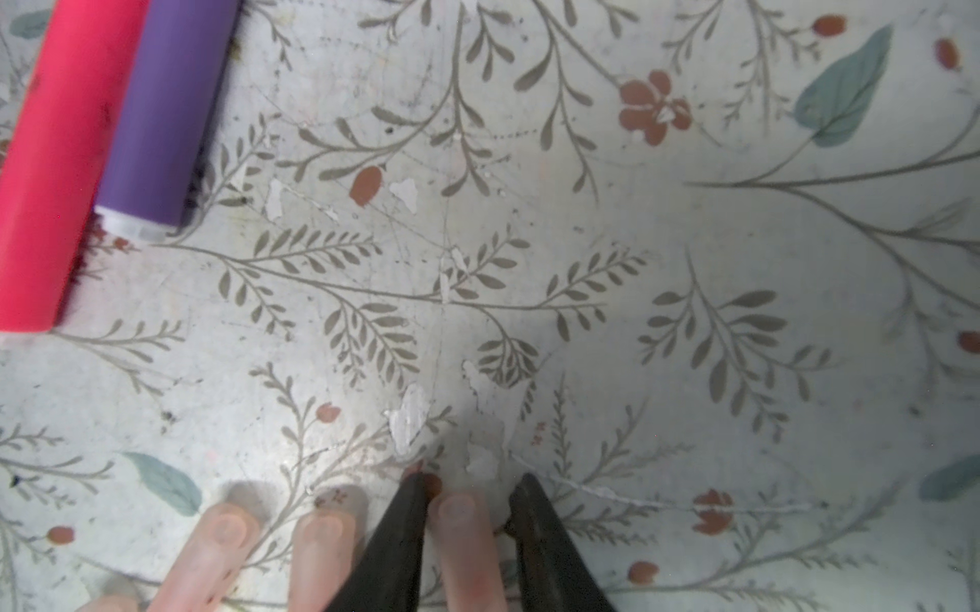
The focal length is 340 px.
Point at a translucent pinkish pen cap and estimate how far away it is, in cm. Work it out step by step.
Location: (212, 557)
Edge pixels: (180, 551), (232, 582)
Apparent size = sqrt((232 - 180)^2 + (582 - 551)^2) = 61 px
Physical size: about 1.5 cm
Depth = focal length * physical size / apparent size = 340 * 1.5 / 61 = 8.4 cm
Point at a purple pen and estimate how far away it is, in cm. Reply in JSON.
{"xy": [175, 79], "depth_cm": 8.3}
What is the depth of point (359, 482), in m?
0.097
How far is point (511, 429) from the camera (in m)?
0.095
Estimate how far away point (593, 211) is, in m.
0.093
